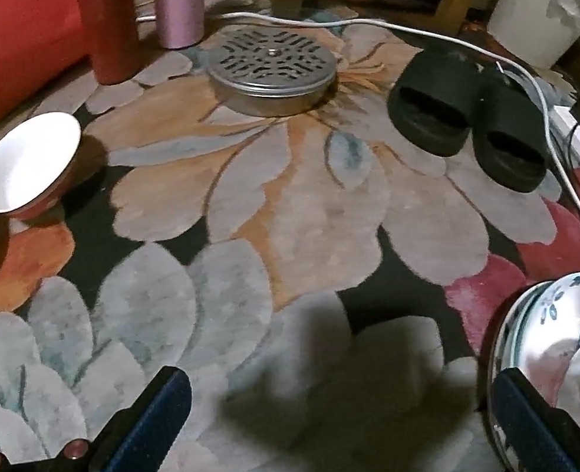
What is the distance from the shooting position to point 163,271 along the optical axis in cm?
26.4

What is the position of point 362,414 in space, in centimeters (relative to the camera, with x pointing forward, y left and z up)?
(22.4, -4.7, -12.2)

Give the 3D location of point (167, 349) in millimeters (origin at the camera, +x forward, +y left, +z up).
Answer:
(235, 88, -77)

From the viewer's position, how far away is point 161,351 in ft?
0.769

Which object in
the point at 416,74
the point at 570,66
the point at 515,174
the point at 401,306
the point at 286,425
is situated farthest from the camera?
the point at 570,66

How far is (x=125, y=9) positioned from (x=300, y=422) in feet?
1.381

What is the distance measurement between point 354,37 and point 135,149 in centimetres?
33.8

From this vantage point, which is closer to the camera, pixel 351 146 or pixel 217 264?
pixel 217 264

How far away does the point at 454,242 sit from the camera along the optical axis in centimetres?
30.2

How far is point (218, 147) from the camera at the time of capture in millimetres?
329

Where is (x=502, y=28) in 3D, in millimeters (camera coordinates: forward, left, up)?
(530, -387, 418)

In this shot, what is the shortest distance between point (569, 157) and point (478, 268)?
0.275m

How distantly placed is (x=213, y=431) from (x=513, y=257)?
0.303m

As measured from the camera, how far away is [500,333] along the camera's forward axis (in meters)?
0.230

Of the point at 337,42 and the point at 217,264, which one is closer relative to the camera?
the point at 217,264

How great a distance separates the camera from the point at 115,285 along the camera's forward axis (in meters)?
0.255

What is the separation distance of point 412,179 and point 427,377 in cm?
18.7

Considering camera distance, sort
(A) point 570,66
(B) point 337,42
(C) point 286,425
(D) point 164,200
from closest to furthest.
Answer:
(C) point 286,425, (D) point 164,200, (B) point 337,42, (A) point 570,66

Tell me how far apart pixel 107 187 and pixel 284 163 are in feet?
0.538

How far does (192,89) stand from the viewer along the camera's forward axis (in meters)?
0.368

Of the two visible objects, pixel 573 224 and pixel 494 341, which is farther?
pixel 573 224

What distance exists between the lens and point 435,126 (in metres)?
0.370

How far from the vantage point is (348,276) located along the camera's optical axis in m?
0.276
